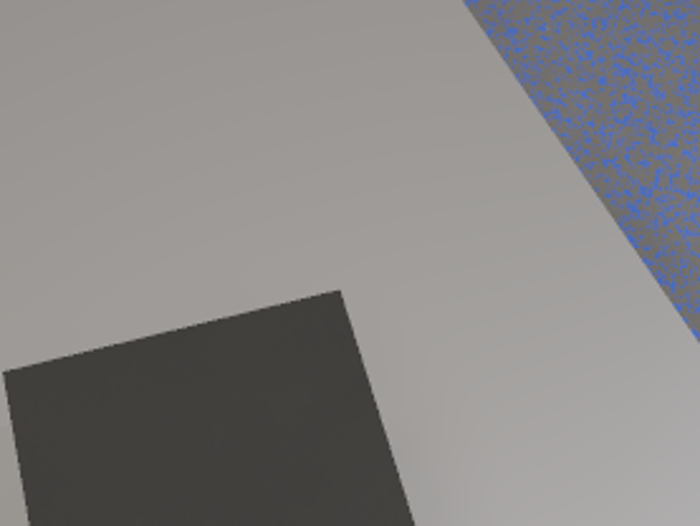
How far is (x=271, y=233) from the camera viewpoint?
0.26 meters

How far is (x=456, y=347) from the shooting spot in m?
0.25

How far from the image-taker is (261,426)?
0.15 metres

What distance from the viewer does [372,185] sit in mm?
266

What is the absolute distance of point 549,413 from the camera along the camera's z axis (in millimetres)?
245
